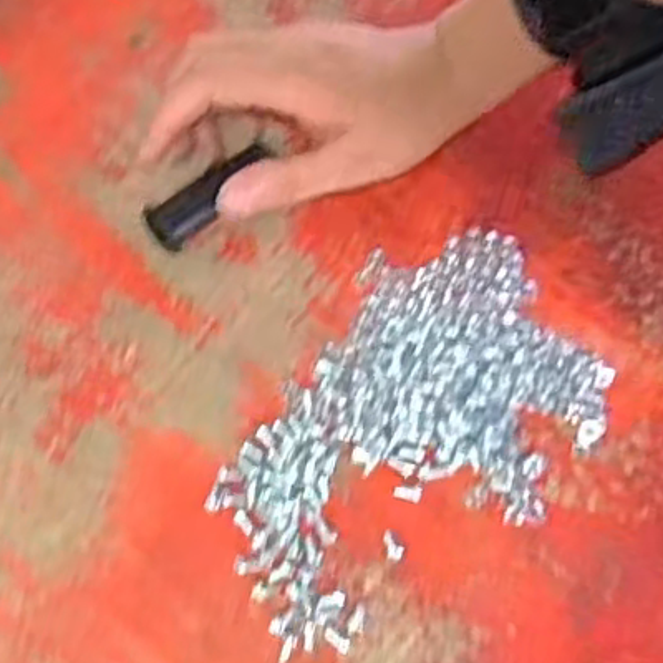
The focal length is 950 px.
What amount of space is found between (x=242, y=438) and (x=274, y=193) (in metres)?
0.105

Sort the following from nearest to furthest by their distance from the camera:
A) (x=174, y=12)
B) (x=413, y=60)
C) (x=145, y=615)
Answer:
(x=145, y=615)
(x=413, y=60)
(x=174, y=12)

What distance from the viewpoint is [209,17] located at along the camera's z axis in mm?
468

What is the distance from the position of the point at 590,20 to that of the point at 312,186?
119 millimetres

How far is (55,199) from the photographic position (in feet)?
1.393

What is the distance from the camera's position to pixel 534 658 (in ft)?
1.284

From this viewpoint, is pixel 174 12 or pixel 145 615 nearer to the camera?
pixel 145 615

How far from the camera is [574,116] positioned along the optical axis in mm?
418

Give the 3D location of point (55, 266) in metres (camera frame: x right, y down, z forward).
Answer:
(-0.123, -0.029, 0.415)

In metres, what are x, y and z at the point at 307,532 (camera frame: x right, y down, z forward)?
(-0.011, 0.083, 0.388)

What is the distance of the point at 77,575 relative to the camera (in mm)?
370

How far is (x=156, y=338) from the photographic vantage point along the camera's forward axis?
410mm

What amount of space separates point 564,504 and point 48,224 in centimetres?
25.4

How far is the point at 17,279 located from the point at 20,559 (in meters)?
0.124

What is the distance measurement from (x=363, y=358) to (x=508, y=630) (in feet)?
0.413

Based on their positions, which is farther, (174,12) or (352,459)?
(174,12)

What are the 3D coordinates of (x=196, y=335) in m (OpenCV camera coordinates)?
(-0.060, 0.002, 0.413)

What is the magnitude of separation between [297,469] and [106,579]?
0.297 feet

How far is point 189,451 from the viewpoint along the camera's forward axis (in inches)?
15.54

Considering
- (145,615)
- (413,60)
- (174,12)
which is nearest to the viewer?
(145,615)

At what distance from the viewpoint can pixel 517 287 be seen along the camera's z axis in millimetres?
442

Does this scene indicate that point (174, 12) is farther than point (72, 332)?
Yes

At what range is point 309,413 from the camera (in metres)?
0.404
